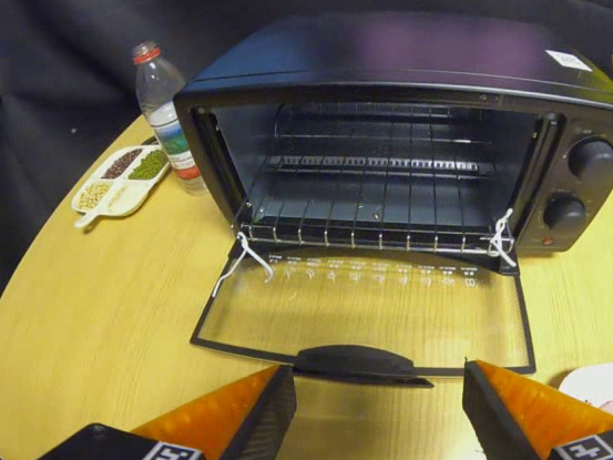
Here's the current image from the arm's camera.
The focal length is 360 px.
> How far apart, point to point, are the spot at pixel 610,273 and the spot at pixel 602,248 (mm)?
roughly 37 mm
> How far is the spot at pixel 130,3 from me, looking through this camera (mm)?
Around 502 mm.
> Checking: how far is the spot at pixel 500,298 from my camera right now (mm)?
Around 275 mm.
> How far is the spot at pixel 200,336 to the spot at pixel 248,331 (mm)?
I'd say 47 mm.
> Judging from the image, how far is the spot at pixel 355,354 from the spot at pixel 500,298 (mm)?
About 138 mm apart.
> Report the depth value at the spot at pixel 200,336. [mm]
302 mm from the camera.
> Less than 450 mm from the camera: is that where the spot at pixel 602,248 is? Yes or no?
Yes
